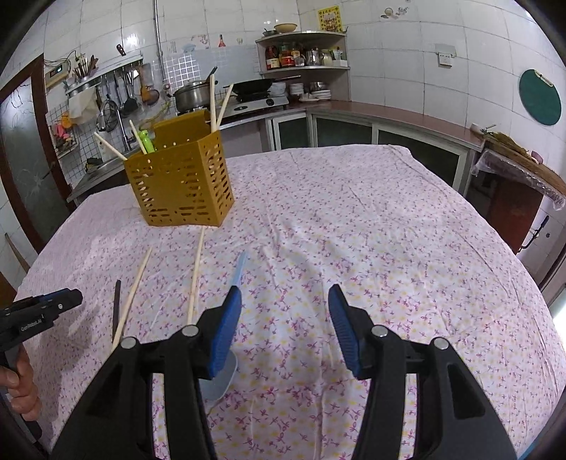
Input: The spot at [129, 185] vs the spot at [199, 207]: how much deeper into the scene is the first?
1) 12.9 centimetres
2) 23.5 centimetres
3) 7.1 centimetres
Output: 2)
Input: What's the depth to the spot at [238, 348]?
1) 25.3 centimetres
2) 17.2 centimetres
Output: 2)
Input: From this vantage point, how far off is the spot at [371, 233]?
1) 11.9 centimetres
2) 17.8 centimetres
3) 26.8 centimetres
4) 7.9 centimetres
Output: 3)
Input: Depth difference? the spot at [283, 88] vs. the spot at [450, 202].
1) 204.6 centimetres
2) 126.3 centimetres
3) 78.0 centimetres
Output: 2)
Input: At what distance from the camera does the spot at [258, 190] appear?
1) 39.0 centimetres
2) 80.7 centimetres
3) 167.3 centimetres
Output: 1)
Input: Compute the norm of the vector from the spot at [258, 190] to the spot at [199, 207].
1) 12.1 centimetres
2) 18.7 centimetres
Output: 1)
